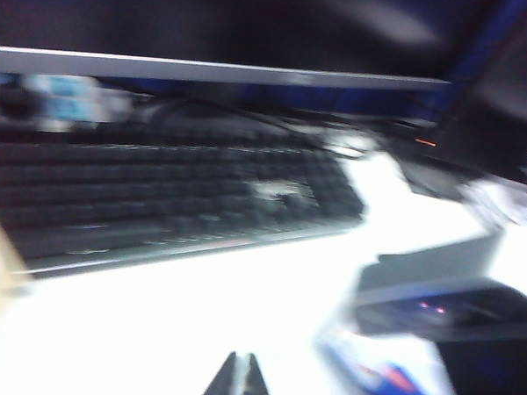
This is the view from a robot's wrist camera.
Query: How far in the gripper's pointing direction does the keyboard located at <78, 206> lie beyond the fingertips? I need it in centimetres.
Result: 19.5 centimetres
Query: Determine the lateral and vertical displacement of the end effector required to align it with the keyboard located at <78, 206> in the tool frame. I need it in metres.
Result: 0.145 metres left / 0.072 metres down
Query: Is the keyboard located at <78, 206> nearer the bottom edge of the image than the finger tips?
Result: no
